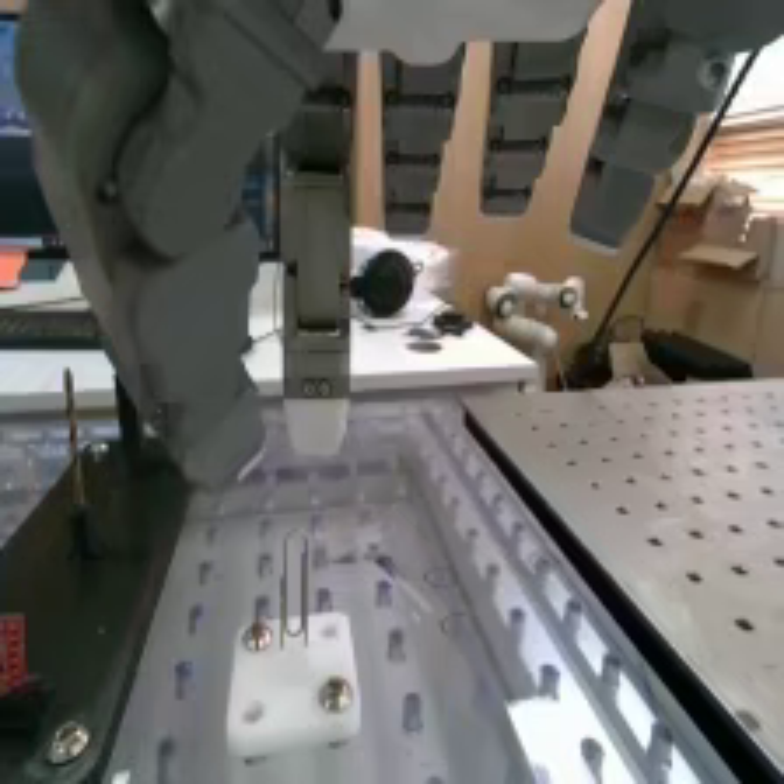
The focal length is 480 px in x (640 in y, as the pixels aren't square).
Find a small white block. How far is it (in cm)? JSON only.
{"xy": [274, 691], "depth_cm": 14.6}
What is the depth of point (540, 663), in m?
0.169
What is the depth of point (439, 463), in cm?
29.5
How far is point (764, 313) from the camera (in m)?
2.294
